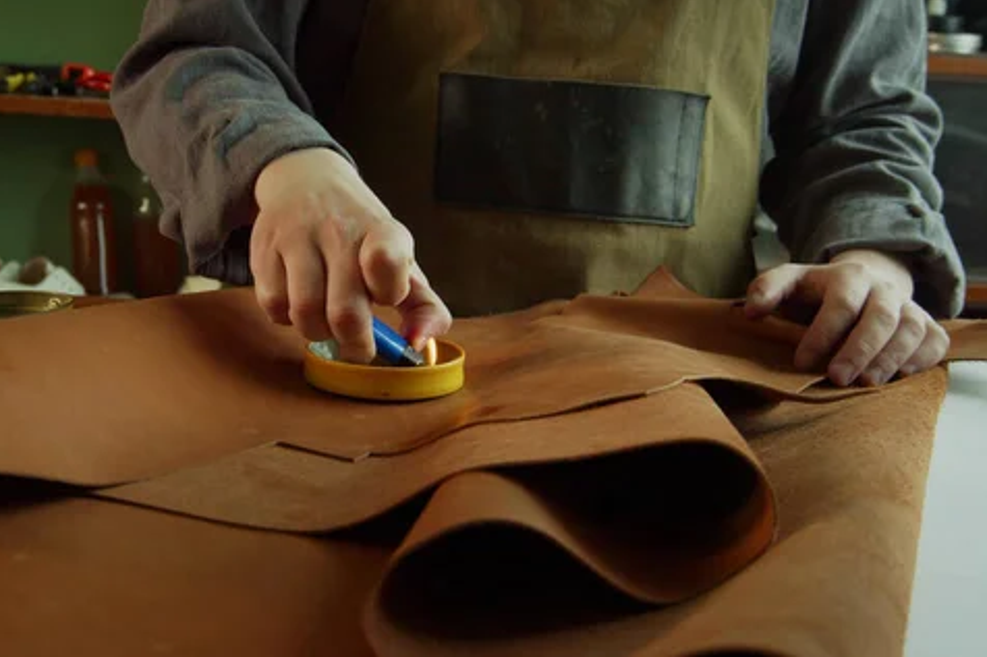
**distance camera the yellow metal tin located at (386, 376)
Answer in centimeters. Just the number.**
94.3

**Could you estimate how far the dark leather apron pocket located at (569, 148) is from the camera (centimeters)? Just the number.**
122.3

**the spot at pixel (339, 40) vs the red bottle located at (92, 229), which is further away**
red bottle located at (92, 229)

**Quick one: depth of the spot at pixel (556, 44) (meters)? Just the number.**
1.217

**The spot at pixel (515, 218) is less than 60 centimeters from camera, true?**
No

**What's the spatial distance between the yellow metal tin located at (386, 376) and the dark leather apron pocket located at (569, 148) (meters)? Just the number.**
0.347

